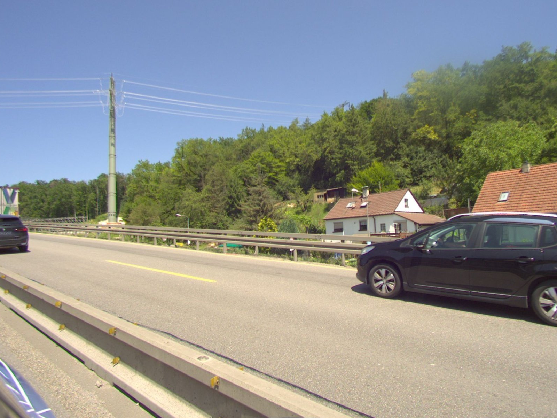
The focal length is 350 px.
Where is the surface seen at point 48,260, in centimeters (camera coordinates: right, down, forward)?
(-801, 173, 1245)

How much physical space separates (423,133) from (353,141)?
44.1 feet

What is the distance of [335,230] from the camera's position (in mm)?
45664

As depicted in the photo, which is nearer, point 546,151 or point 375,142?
point 546,151

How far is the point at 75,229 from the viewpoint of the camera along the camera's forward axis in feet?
86.7

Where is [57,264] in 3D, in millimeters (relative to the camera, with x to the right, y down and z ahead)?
(-6938, 1706, 11195)

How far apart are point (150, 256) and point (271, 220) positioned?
32.9 metres

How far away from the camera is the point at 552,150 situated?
116 feet

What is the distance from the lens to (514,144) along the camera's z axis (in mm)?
37374

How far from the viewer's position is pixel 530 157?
3687 centimetres

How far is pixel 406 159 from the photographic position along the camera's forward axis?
5515cm

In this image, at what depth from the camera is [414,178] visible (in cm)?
6217

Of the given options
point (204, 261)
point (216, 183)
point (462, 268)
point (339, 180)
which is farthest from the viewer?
point (216, 183)

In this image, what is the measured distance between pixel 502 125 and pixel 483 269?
4297cm

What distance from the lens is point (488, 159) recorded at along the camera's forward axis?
39373mm

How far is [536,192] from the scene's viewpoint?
28.3 metres

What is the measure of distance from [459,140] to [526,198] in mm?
41072

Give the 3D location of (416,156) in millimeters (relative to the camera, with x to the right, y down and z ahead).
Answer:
(25515, -9358, 63315)

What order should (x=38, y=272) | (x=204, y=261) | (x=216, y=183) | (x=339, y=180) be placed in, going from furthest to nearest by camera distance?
(x=216, y=183)
(x=339, y=180)
(x=204, y=261)
(x=38, y=272)

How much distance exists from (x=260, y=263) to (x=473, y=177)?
36.5 metres

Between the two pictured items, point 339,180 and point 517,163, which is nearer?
point 517,163

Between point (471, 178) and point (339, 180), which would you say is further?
point (339, 180)

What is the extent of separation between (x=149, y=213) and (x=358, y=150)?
48.3 metres
